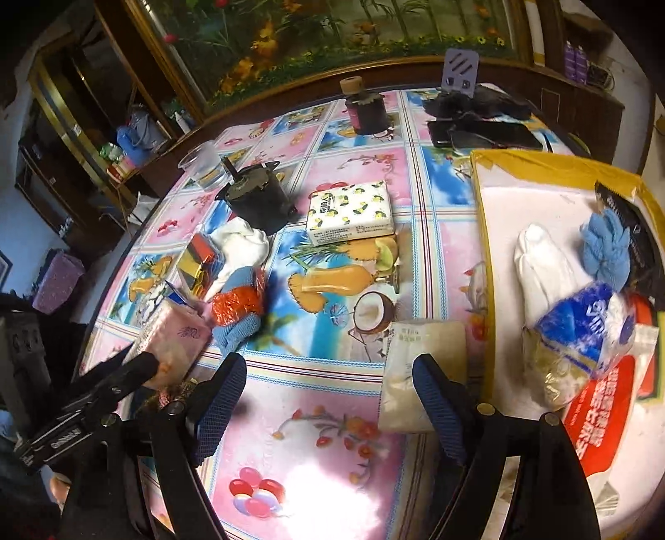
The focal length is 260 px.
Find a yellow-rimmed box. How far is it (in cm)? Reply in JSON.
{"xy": [502, 259], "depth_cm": 16.3}
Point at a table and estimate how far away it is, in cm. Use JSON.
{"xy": [333, 436], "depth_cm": 14.3}
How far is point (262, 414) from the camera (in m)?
0.16
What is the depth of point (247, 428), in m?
0.16
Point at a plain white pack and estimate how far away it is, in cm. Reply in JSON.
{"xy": [403, 394], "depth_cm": 12.8}
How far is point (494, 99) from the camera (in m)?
0.27
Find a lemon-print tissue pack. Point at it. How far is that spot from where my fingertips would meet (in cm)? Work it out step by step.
Where the fingertips would meet: pixel (330, 357), depth ≈ 12.9 cm
Lemon-print tissue pack: pixel (351, 212), depth ≈ 20.9 cm
Ahead = object depth - fingertip depth = 20.9 - 12.9 = 8.0 cm
Right of the fingertips ≈ 1.9 cm
Down from the fingertips ≈ -9.9 cm
Total distance = √(ahead² + right² + down²) = √(8.0² + 1.9² + (-9.9)²) = 12.9 cm
